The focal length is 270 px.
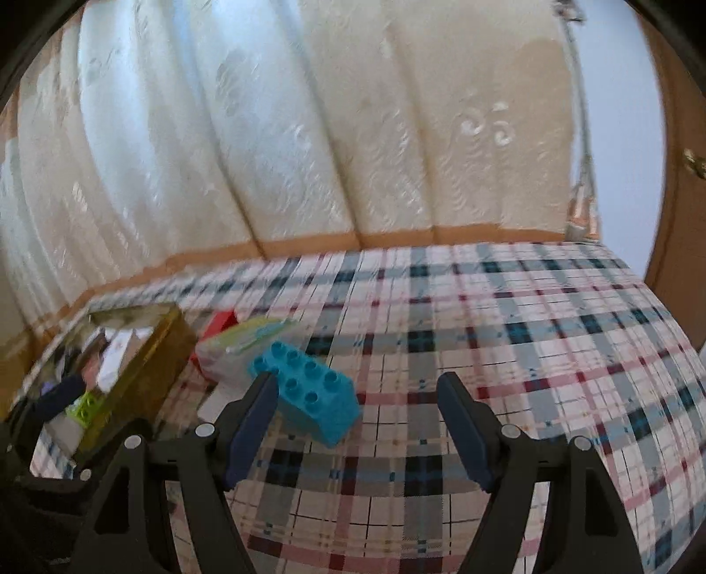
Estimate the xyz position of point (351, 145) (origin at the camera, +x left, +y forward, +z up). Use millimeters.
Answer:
(6, 274, 182)

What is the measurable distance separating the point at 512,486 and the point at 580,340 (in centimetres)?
19.6

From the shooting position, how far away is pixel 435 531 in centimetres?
9.8

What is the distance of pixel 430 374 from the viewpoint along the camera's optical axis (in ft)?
0.600

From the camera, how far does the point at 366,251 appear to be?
346 mm

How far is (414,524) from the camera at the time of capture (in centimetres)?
10.3

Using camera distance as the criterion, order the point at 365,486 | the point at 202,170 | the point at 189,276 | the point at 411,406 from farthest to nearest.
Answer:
the point at 189,276 > the point at 202,170 > the point at 411,406 > the point at 365,486

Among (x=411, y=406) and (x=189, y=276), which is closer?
(x=411, y=406)

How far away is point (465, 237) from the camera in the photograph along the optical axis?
0.321 meters

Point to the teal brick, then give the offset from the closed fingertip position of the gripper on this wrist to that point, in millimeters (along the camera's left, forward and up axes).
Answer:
[309, 398], offset (26, 7, -13)

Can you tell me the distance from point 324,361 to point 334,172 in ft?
0.706

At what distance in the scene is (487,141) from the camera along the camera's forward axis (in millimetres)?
234

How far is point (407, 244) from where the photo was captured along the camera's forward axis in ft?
1.114

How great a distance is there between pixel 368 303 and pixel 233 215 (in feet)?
0.779

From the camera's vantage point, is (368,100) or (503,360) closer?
(503,360)

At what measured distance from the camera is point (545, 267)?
0.262 metres

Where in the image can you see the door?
(680, 146)

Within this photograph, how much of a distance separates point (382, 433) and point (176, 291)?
0.391m

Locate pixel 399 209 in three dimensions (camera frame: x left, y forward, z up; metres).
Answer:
(-0.053, 0.314, 0.115)
